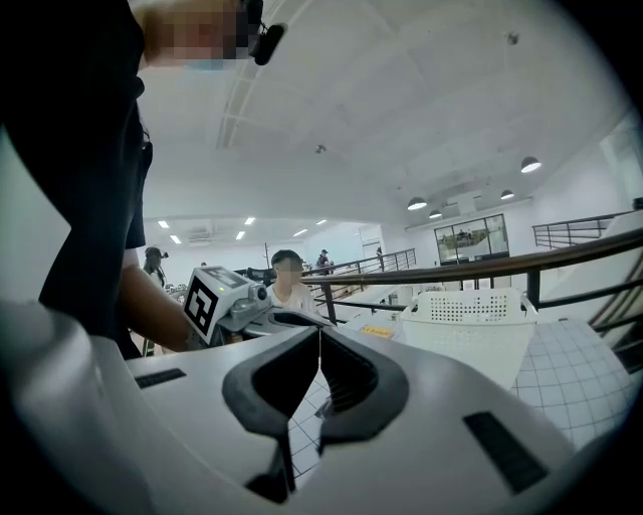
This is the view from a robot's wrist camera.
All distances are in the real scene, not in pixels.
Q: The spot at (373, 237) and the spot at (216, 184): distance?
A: Taking depth into account, the spot at (373, 237) and the spot at (216, 184) are 5238 millimeters apart.
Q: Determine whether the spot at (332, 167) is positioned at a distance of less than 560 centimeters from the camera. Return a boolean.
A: True
